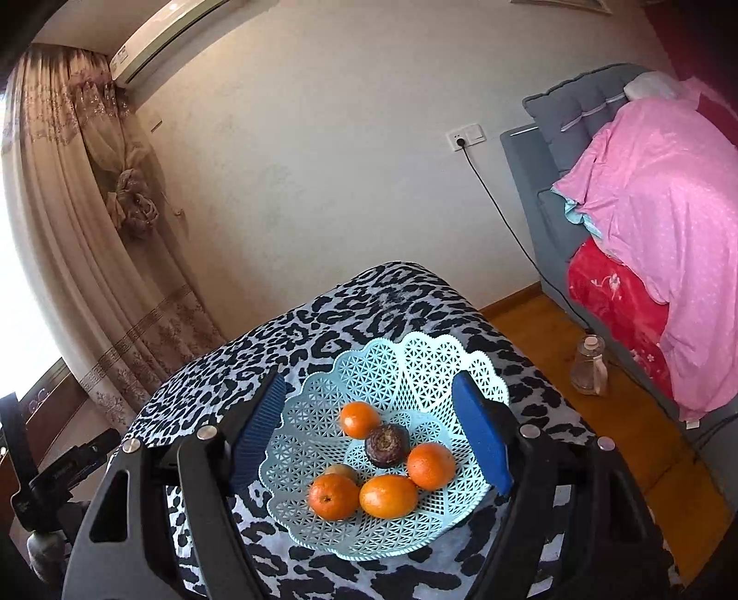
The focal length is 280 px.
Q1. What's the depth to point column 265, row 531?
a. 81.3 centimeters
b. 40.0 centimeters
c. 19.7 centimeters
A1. c. 19.7 centimeters

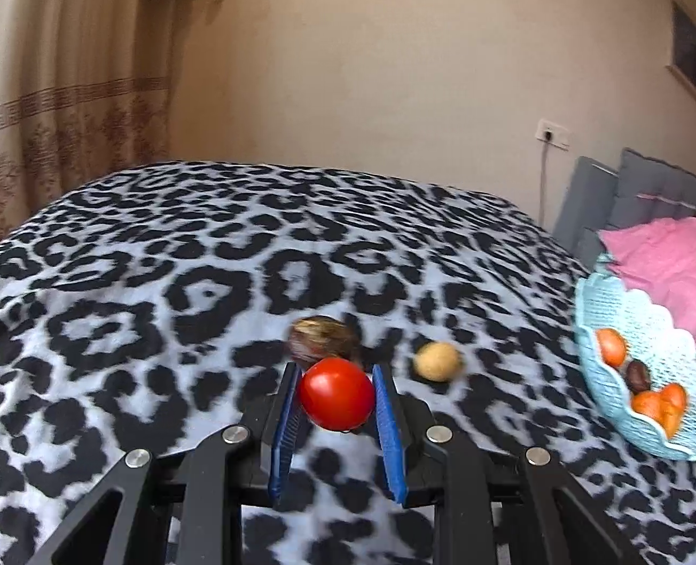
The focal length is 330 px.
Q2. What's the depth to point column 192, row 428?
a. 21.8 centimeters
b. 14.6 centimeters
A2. b. 14.6 centimeters

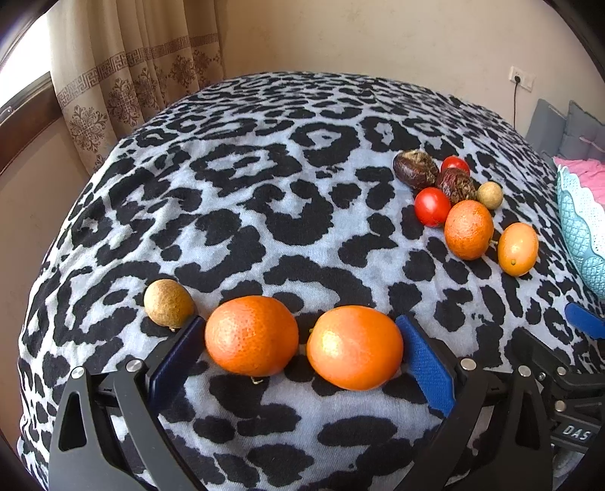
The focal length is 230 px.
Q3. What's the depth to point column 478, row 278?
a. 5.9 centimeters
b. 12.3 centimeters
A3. b. 12.3 centimeters

